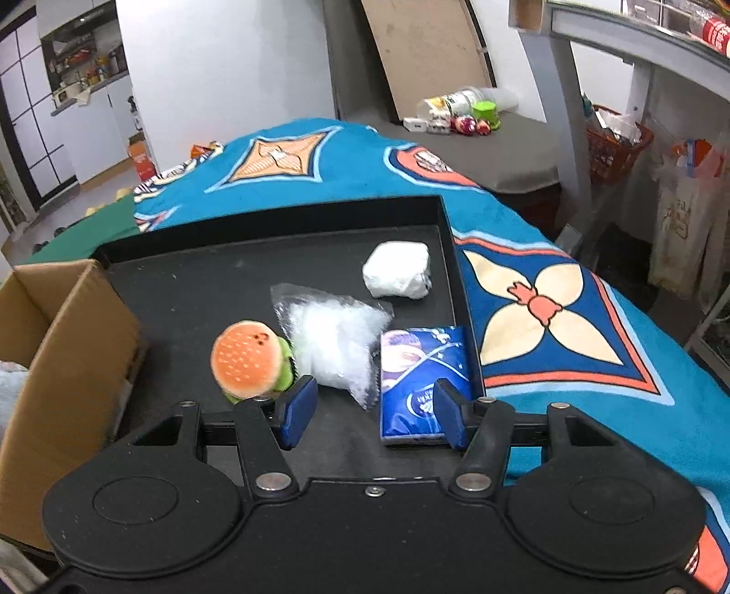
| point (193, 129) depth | 116.1 centimeters |
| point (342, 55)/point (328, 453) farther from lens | point (342, 55) |
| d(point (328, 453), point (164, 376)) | 14.1 centimeters |
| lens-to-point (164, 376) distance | 21.5 centimeters |
